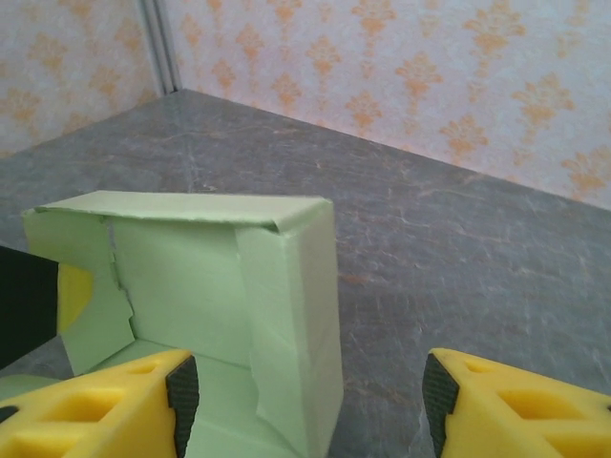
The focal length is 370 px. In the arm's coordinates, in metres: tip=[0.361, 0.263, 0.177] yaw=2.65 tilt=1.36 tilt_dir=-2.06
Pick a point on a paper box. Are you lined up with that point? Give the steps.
Paper box: pixel (225, 279)
Going straight down, the gripper lands: below the image
Gap right in the image ≈ -0.044 m
Gap up in the image ≈ 0.083 m
Image right, in the arm's axes = (cos(yaw), sin(yaw)) = (cos(2.65), sin(2.65)) = (-0.882, 0.472)
Image up, in the arm's axes = (-sin(yaw), cos(yaw)) = (-0.472, -0.882)
Move = gap right * image right + gap up * image up = -0.044 * (-0.882, 0.472) + 0.083 * (-0.472, -0.882) = (0.000, -0.094) m
Target = tip + move = (0.361, 0.263) + (0.000, -0.094) = (0.361, 0.169) m
Length of the move = sqrt(0.000^2 + (-0.094)^2) = 0.094 m
Lined up (within 0.02 m)? 0.094 >= 0.02, so no
